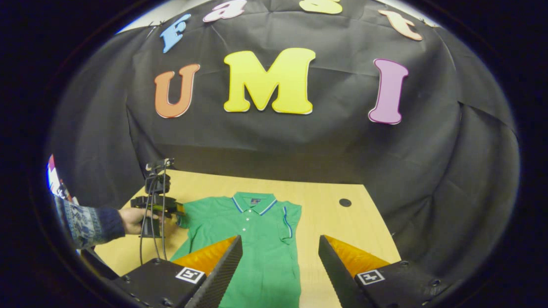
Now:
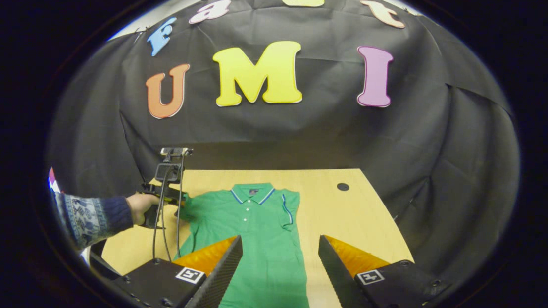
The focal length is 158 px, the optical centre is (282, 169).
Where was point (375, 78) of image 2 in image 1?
[389, 93]
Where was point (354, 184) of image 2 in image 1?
[357, 200]
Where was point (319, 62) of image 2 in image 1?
[332, 73]
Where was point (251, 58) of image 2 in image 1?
[263, 63]
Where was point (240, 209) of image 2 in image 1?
[240, 218]
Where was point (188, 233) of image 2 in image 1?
[185, 237]
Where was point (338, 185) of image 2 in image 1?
[341, 201]
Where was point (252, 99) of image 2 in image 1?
[261, 107]
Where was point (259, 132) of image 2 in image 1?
[265, 142]
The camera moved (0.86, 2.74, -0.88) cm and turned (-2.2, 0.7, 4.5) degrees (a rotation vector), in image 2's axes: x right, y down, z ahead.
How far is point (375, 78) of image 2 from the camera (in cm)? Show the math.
Same point in image 1: (389, 93)
Lens distortion: too large to triangulate
Depth ≈ 43.0 cm
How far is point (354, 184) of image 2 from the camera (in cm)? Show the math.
Same point in image 1: (357, 200)
Lens distortion: too large to triangulate
Depth ≈ 64.6 cm
